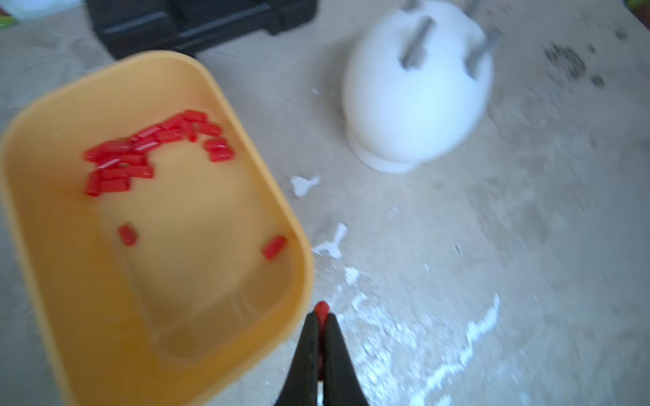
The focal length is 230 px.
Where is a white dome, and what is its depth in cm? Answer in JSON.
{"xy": [415, 112], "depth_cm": 15.8}
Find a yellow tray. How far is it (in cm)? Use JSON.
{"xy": [52, 280], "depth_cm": 15.2}
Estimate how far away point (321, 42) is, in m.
0.29
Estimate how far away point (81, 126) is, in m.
0.20
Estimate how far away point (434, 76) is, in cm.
14.7
